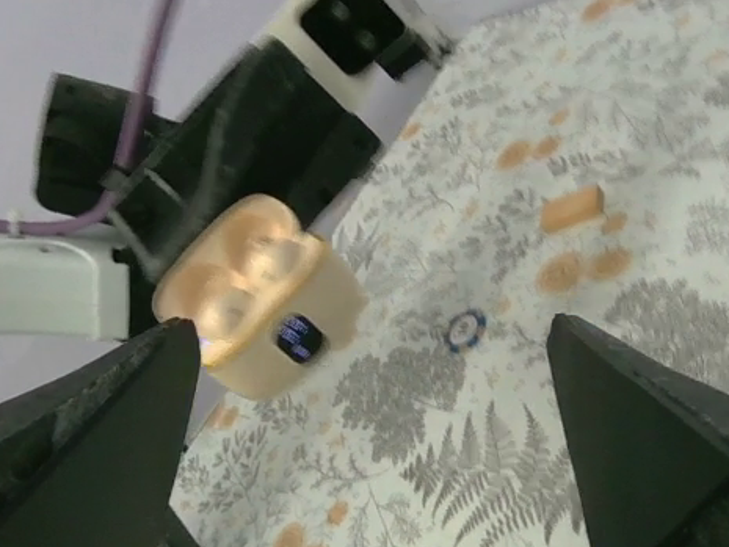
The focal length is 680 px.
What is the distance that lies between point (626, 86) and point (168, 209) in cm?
47.0

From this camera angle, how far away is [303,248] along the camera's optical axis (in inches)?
8.13

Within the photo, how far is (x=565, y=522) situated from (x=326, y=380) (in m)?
0.302

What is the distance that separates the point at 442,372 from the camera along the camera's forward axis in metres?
0.538

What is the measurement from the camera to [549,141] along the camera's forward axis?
2.036 ft

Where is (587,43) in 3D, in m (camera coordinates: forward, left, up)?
(0.675, -0.226, 0.234)

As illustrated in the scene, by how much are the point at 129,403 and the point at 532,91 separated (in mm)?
657

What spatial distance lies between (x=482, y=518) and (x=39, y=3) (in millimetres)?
679

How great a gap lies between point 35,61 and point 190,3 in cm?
19.1

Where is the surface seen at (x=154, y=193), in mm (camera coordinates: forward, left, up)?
(270, 83, 32)

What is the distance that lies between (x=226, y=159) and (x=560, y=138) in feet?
1.419

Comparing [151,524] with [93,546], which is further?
[151,524]

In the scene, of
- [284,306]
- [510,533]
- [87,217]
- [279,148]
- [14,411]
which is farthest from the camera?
[510,533]

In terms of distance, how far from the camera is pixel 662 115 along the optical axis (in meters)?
0.532

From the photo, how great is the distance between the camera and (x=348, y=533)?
508 millimetres

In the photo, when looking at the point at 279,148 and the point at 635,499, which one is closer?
the point at 635,499

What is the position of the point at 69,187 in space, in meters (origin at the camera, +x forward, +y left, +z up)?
(0.347, 0.151, 0.044)

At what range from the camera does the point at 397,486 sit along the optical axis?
0.500m

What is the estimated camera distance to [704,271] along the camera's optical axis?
0.418 m

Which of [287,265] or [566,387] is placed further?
[287,265]

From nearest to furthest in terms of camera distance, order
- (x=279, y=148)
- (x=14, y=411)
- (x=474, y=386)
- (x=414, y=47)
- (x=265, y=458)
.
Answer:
(x=14, y=411)
(x=279, y=148)
(x=414, y=47)
(x=474, y=386)
(x=265, y=458)

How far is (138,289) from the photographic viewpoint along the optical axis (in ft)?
1.219

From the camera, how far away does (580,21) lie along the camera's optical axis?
2.335 ft
